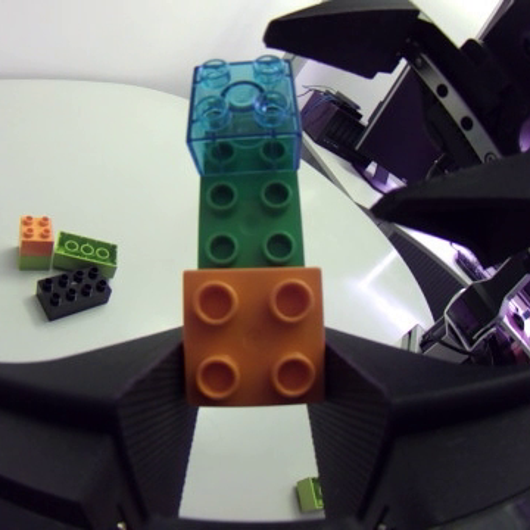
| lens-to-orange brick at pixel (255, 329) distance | 3 inches. |
